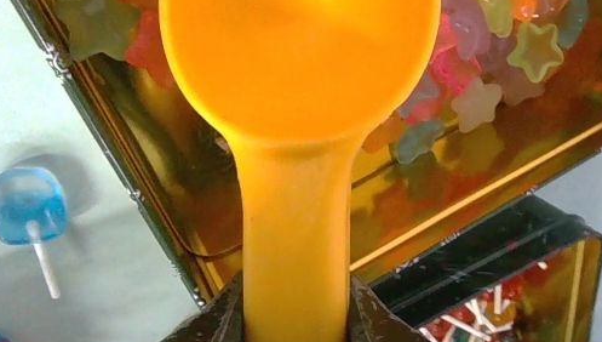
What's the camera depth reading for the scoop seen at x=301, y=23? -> The scoop seen at x=301, y=23 sits about 117mm away.
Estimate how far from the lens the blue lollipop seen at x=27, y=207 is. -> Somewhere near 150mm.
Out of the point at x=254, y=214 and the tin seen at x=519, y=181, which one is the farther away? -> My answer is the tin seen at x=519, y=181.
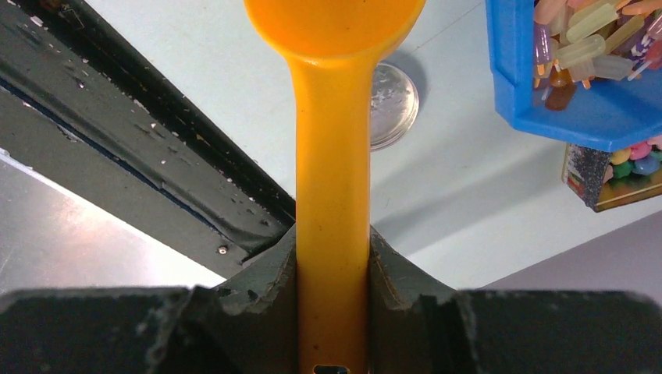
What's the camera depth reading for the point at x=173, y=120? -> The point at x=173, y=120 sits about 294mm away.
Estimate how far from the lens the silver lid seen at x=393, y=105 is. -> Somewhere near 303mm.
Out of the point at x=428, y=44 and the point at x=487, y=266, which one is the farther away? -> My answer is the point at x=487, y=266.
